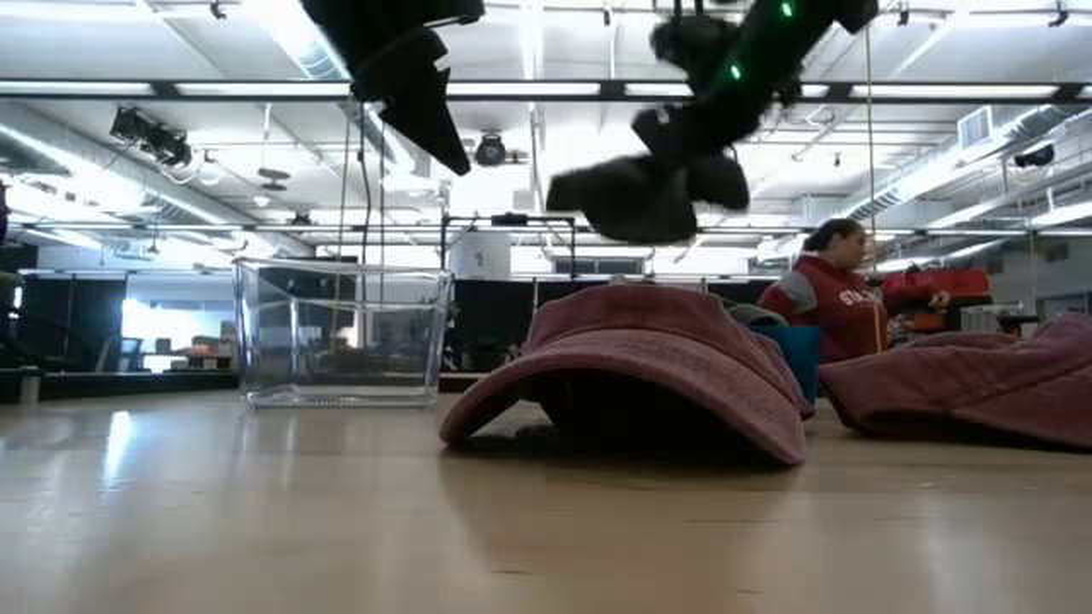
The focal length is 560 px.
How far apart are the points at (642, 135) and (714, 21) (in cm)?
12.2
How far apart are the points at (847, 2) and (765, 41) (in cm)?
5.5
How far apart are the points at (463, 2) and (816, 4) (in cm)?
23.6
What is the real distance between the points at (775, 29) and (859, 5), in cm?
5.2
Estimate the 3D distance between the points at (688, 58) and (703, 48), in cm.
1.4
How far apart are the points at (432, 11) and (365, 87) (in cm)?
9.7
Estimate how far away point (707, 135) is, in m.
0.442
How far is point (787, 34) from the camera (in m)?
0.390
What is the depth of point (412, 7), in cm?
36.9
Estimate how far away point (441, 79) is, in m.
0.378
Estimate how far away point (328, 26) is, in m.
0.370
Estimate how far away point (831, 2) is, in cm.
36.5
